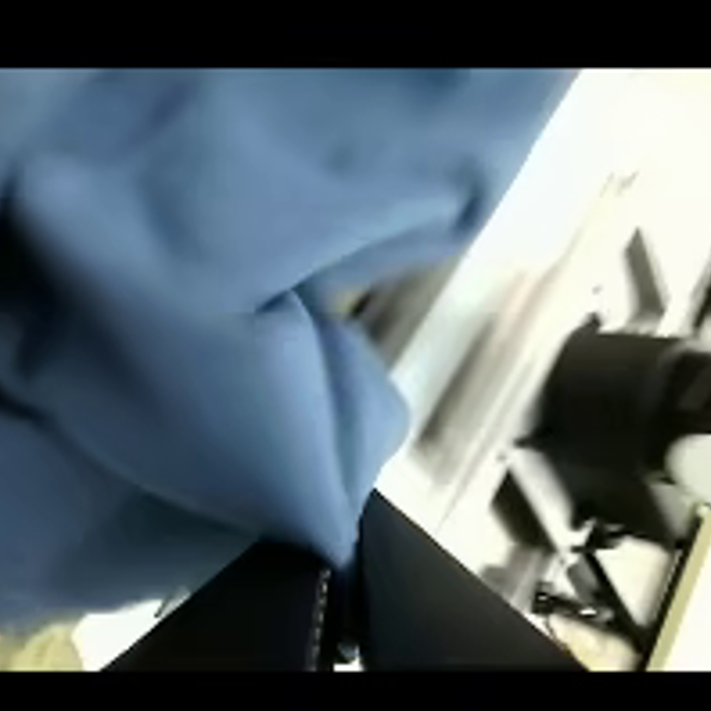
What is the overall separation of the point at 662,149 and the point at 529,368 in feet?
0.865

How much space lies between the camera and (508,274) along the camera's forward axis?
1.817 ft

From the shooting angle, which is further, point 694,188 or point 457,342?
point 694,188

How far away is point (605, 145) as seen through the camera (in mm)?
627

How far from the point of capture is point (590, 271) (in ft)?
1.954

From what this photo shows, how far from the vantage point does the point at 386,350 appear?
0.479 metres

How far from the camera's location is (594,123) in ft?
1.993

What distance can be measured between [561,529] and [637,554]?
19.4 centimetres

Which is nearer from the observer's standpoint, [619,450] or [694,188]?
[619,450]

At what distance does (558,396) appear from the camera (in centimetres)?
55.9

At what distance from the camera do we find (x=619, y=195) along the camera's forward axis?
24.67 inches

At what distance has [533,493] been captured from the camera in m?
0.579

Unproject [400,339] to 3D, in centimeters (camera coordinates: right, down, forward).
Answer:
(2.5, -0.9, 48.5)

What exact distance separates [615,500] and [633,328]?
17.4cm

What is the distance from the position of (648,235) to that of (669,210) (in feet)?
0.227

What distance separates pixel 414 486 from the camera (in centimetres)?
51.1

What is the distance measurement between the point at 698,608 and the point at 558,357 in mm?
449

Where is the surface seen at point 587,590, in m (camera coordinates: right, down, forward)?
(0.188, 0.191, 0.698)

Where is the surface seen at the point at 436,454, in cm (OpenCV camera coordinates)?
(4.9, 6.0, 52.4)

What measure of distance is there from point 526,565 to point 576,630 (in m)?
0.113
